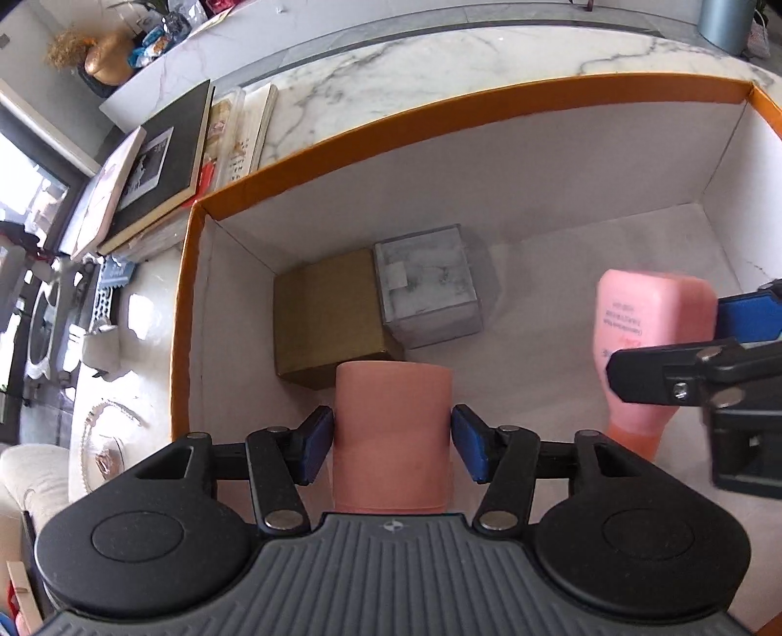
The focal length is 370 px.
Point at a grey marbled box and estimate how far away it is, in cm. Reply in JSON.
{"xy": [424, 284], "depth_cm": 17.0}
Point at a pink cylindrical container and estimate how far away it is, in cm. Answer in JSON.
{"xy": [392, 429], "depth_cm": 13.1}
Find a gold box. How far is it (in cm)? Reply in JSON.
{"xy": [327, 317], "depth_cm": 17.6}
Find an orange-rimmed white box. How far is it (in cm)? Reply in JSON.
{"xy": [440, 105], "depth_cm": 11.5}
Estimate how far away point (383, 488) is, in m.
0.126
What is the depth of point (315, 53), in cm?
112.5
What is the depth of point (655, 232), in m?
0.183
